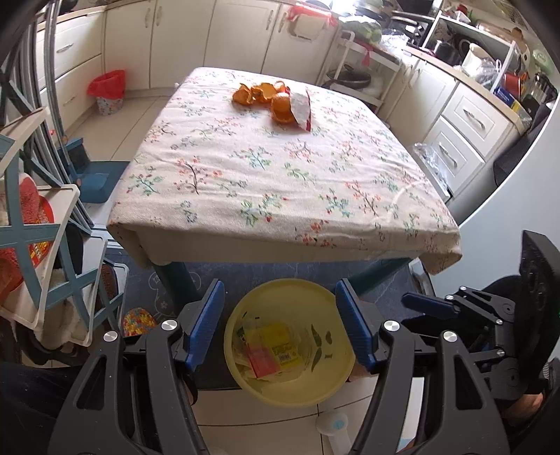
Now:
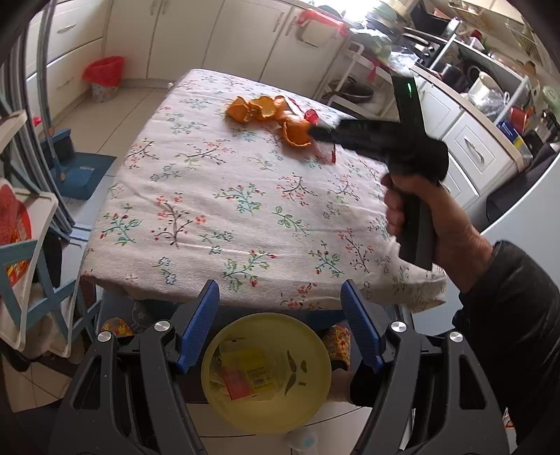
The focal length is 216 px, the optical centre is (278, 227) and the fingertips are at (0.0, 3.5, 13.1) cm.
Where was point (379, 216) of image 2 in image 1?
[384, 173]
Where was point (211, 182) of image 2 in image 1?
[225, 147]
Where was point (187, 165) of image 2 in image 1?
[202, 136]
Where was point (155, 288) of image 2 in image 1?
[177, 226]
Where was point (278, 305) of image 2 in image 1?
[293, 239]
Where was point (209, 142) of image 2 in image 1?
[219, 120]
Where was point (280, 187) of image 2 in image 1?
[287, 149]
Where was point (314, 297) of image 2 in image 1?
[327, 233]
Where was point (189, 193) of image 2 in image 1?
[205, 155]
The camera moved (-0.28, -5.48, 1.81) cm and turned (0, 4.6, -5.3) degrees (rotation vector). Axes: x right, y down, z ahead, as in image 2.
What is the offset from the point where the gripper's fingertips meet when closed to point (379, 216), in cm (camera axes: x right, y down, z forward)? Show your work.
Match in image 1: (384, 173)
Lens distortion: too large to triangulate
Depth by eye ≈ 30.2 cm
Right of the camera ≈ 15.3 cm
Down from the camera ≈ -1.7 cm
Offset = (right, down, depth) − fingertips = (15.3, -1.7, 30.2) − (0.0, 3.5, 13.1) = (15.3, -5.2, 17.1) cm
Between the fingers? no
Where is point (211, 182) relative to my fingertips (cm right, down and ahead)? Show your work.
Match in image 1: (225, 147)
Lens distortion: too large to triangulate
Depth by eye ≈ 21.9 cm
Right of the camera ≈ -7.1 cm
Down from the camera ≈ -4.9 cm
Offset = (right, down, depth) − fingertips = (-7.1, -4.9, 21.9) − (0.0, 3.5, 13.1) = (-7.1, -8.4, 8.8) cm
Between the fingers? no
